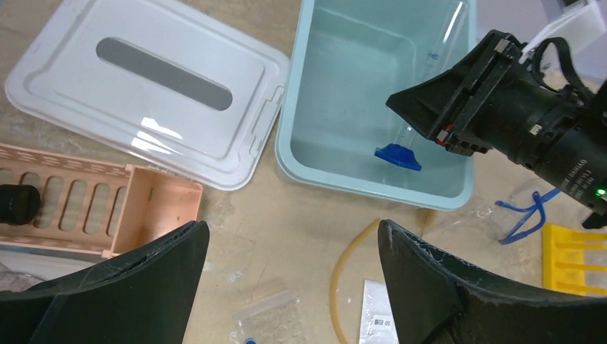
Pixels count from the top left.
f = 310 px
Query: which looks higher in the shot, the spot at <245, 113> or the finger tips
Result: The spot at <245, 113> is higher in the shot.
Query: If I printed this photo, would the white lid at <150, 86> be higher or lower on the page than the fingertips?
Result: In the photo, the white lid at <150, 86> appears higher than the fingertips.
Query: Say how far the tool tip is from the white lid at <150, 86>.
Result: About 32.5 centimeters straight-line.
